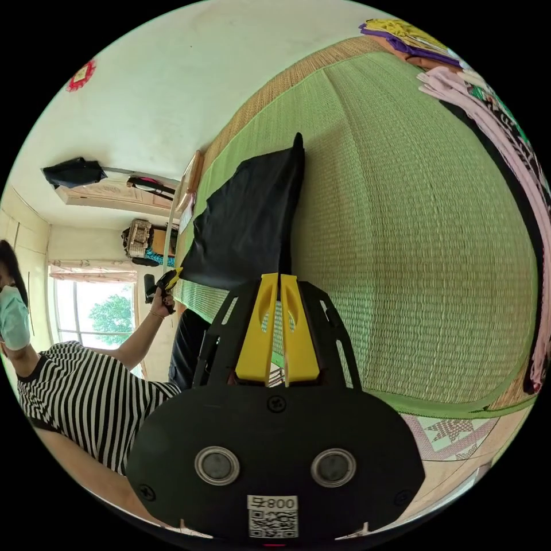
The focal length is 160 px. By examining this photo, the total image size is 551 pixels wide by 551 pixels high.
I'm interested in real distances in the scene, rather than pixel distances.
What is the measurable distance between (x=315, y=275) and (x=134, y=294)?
11.529ft

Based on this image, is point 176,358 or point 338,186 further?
point 176,358

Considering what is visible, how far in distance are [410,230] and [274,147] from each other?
38.0 cm

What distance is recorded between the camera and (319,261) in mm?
231

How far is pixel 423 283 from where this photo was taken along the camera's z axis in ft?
0.432

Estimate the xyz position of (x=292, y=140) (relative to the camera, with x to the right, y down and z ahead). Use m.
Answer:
(0.031, -0.320, 0.286)

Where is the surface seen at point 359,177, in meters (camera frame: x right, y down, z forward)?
(0.113, -0.145, 0.183)

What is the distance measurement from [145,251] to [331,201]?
2.835m

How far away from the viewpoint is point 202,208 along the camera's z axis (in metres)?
0.713

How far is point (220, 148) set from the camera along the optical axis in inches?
25.40

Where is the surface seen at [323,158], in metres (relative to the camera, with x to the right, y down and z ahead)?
(0.078, -0.212, 0.226)

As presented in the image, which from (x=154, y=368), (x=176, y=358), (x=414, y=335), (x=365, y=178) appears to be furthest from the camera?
(x=154, y=368)

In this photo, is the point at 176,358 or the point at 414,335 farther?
the point at 176,358

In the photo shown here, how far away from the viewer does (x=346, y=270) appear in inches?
7.83

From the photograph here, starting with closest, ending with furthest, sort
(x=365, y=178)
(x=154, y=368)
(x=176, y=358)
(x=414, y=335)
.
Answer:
(x=414, y=335) → (x=365, y=178) → (x=176, y=358) → (x=154, y=368)

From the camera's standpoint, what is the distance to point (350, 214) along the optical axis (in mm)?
196

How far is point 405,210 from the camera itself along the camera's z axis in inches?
5.71

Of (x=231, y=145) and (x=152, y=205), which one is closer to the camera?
(x=231, y=145)

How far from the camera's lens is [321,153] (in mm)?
229

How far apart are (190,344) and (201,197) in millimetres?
740

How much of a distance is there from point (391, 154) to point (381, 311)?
0.690 feet

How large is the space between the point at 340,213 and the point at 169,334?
367.3 centimetres

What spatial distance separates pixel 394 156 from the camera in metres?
0.144
